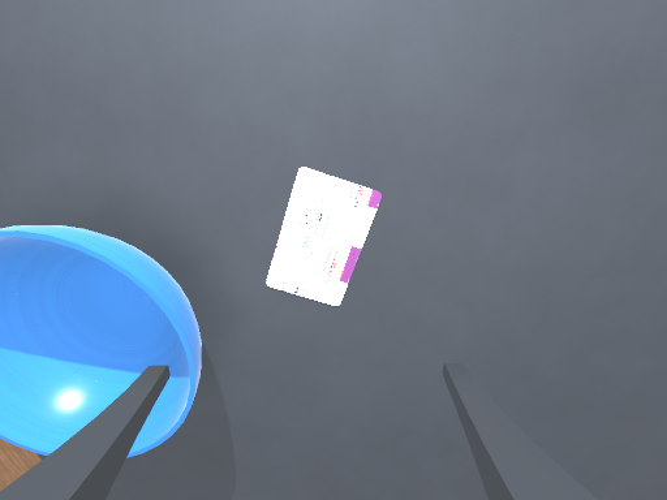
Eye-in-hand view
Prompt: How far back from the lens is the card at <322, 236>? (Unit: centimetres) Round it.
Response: Approximately 23 cm.

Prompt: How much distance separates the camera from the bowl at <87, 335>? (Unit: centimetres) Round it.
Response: 26 cm or so.

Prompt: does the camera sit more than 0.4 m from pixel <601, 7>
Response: No

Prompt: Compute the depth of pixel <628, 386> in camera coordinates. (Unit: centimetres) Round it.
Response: I'd say 28 cm.

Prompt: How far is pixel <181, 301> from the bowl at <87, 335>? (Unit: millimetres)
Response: approx 115 mm

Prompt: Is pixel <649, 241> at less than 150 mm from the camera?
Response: No

